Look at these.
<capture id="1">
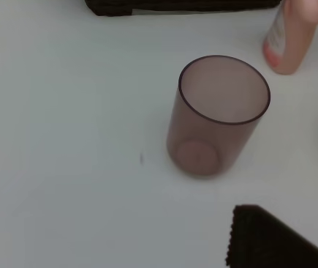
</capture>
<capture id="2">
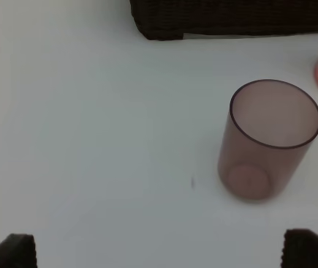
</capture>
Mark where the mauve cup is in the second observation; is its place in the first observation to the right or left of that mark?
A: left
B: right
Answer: A
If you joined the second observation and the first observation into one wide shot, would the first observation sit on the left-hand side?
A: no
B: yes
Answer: A
